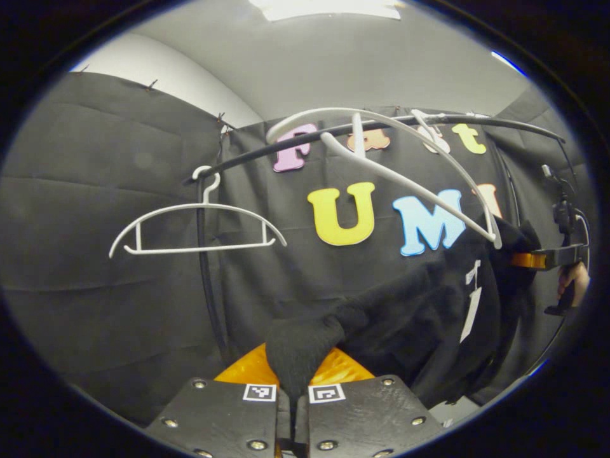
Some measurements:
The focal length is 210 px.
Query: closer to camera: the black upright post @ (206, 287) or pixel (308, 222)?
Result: the black upright post @ (206, 287)
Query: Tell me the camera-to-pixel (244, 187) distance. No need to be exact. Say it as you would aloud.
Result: one hundred fifteen centimetres
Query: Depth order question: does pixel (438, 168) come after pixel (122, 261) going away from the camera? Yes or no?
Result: yes
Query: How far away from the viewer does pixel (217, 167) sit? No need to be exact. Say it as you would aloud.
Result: thirty-nine centimetres
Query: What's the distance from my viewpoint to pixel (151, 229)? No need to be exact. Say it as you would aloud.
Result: sixty-nine centimetres
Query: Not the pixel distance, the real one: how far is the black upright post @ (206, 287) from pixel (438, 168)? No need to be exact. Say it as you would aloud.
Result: one hundred twenty centimetres
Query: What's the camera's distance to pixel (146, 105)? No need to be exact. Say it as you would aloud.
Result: sixty-four centimetres
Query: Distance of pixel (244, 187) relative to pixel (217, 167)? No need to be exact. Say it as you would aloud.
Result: seventy-nine centimetres
